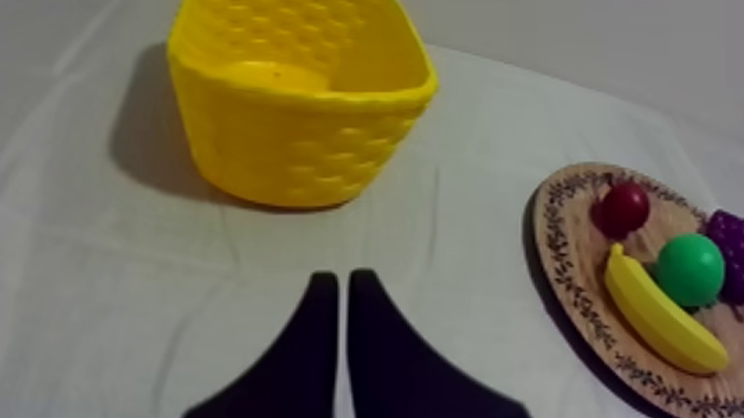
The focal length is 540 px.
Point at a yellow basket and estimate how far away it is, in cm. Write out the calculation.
Pixel: (288, 153)
Edge pixels: (168, 52), (415, 121)
Size in pixels = √((415 − 168)² + (121 − 52)²) = 256 px
Physical size ≈ 17.3 cm
Depth = focal length × physical size ÷ size in pixels = 540 × 17.3 ÷ 256 = 36.5 cm
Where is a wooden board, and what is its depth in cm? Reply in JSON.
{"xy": [569, 257], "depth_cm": 42.8}
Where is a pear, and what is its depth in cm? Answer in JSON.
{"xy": [690, 270], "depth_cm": 38.2}
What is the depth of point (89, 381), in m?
0.262
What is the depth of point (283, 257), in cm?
37.3
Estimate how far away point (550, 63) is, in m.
0.725
